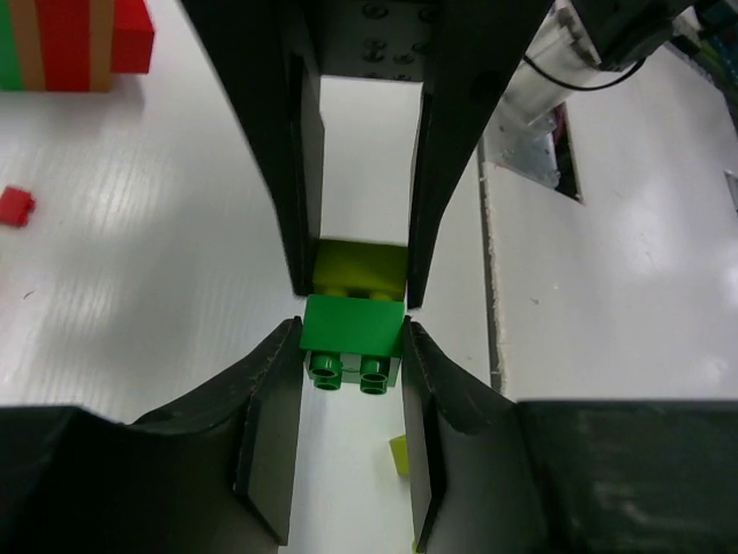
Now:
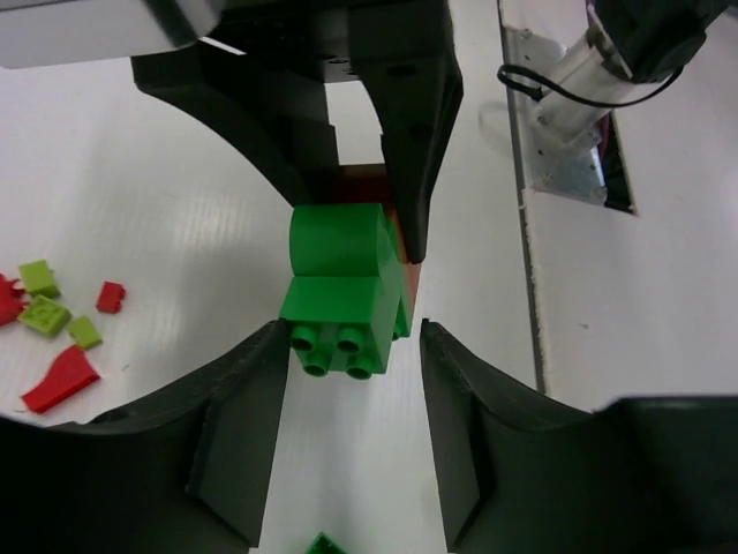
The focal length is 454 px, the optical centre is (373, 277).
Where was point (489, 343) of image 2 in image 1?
[447, 309]
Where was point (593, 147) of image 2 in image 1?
[549, 132]
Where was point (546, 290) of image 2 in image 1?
[502, 262]
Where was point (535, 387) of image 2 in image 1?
[488, 363]
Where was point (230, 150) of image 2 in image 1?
[179, 64]
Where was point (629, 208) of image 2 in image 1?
[576, 195]
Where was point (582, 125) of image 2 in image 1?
[541, 108]
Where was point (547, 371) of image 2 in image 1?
[500, 341]
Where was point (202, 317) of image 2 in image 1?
[133, 246]
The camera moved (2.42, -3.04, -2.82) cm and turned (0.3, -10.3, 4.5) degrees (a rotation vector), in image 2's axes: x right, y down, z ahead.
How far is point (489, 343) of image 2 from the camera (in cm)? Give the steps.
Match in image 1: (447, 309)
Lens distortion: small
With the camera's turn undone = (447, 309) rotated by (-0.3, 10.3, -4.5) degrees = (537, 303)
Disparity in x = 537 − 489 = 48 px
Pixels from centre = 537 − 373 = 164 px
Depth = (focal length × move right − pixels from centre × move ahead) ÷ disparity = (454 × 2.42 − 164 × (-2.82)) ÷ 48 = (1098.68 − (-462.48)) ÷ 48 = 1561.16 ÷ 48 = 32.5 cm
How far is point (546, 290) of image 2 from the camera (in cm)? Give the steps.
Match in image 1: (502, 262)
Lens distortion: small
With the camera's turn undone = (502, 262) rotated by (-0.3, 10.3, -4.5) degrees = (594, 249)
Disparity in x = 594 − 546 = 48 px
Pixels from centre = 594 − 373 = 221 px
Depth = (focal length × move right − pixels from centre × move ahead) ÷ disparity = (454 × 2.42 − 221 × (-2.82)) ÷ 48 = (1098.68 − (-623.22)) ÷ 48 = 1721.9 ÷ 48 = 35.9 cm
